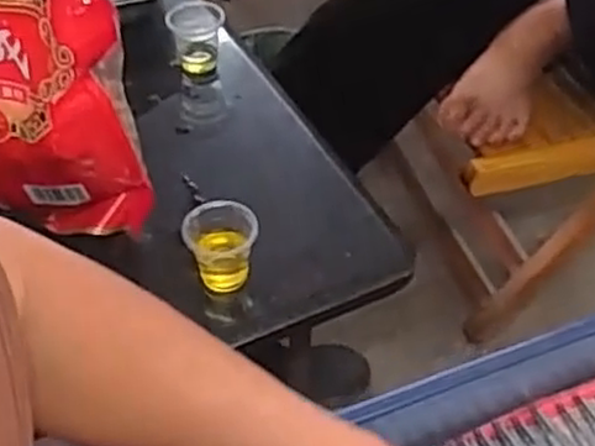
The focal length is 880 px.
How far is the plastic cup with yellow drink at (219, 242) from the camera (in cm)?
64.5
